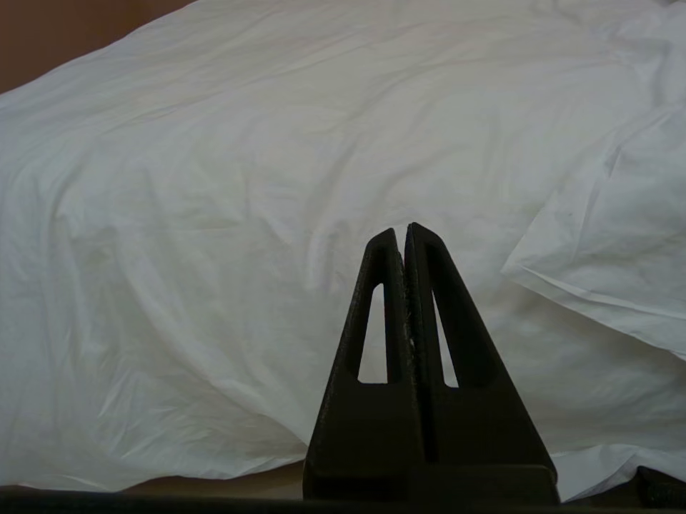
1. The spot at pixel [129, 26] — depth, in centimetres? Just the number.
239.8
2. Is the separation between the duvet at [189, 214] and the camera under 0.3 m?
No
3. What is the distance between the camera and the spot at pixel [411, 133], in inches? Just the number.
18.5
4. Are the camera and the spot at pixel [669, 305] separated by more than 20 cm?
Yes
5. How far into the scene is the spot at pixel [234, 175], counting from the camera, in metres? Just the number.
0.478
